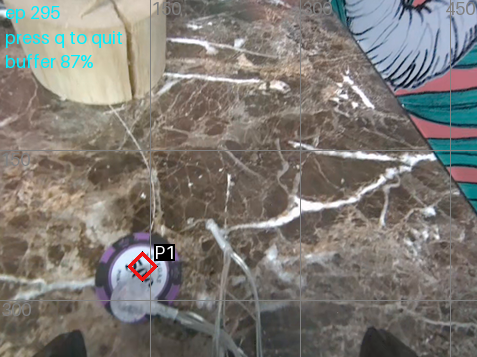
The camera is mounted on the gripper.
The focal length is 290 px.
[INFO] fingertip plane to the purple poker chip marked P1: 47 millimeters
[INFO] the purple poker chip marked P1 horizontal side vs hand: left
